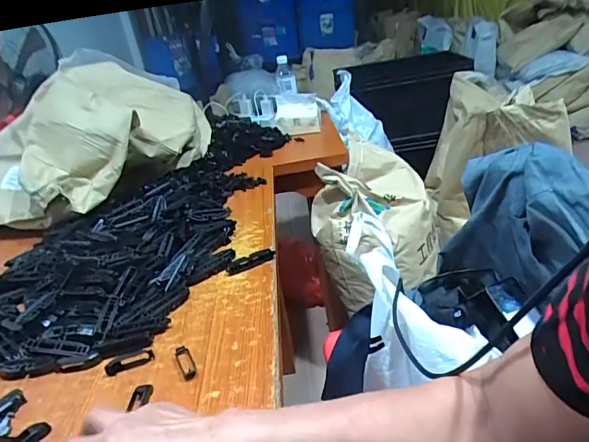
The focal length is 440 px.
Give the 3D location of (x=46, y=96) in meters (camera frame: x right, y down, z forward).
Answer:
(-0.526, -0.266, 0.970)

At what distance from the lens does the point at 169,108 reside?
112.2 cm

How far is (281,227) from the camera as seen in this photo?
1.900 m

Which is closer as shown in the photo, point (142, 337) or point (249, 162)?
point (142, 337)

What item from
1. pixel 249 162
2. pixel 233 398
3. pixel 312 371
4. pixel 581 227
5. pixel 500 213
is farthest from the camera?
pixel 312 371

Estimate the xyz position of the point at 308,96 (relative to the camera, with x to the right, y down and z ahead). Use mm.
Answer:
(40, -361, 1285)

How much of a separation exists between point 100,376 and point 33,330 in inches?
5.69

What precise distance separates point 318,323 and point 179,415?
1072mm

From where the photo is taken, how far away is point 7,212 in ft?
3.031

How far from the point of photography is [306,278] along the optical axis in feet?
4.824

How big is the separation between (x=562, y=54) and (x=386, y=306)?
87.43 inches

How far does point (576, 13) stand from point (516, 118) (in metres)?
1.309

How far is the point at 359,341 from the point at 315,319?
2.201 feet

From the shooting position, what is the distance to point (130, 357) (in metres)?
0.558

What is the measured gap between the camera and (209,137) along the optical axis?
118.3 cm

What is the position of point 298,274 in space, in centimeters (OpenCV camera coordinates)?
(1.5, 17.5, 146.0)

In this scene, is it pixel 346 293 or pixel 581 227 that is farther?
pixel 346 293

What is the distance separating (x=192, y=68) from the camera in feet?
7.505

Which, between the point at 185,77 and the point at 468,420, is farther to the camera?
the point at 185,77

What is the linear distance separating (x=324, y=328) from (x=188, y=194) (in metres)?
0.709

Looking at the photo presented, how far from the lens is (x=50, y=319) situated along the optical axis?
2.122 feet

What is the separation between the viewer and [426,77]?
6.118ft

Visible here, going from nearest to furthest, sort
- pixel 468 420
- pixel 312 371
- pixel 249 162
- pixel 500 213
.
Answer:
pixel 468 420 < pixel 500 213 < pixel 249 162 < pixel 312 371
